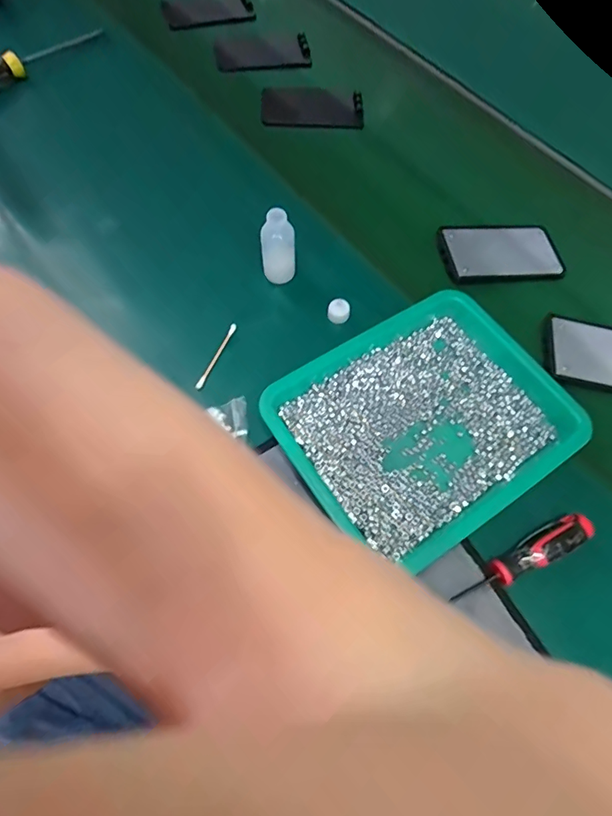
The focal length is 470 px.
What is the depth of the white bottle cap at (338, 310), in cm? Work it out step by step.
Endpoints: (338, 298), (338, 325)
Real size ≈ 2.5 cm
Apparent size = 325 - 298 = 27 px
Distance from the camera = focal length × real size / apparent size = 470 × 2.5 / 27 = 43.5 cm
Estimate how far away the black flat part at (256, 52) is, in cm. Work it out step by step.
Endpoints: (214, 55), (310, 50)
Real size ≈ 13.0 cm
Apparent size = √((310 - 214)² + (55 - 50)²) = 96 px
Distance from the camera = focal length × real size / apparent size = 470 × 13.0 / 96 = 63.6 cm
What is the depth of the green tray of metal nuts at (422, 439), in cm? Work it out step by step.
Endpoints: (317, 503), (523, 349)
Real size ≈ 21.3 cm
Apparent size = √((523 - 317)² + (503 - 349)²) = 257 px
Distance from the camera = focal length × real size / apparent size = 470 × 21.3 / 257 = 39.0 cm
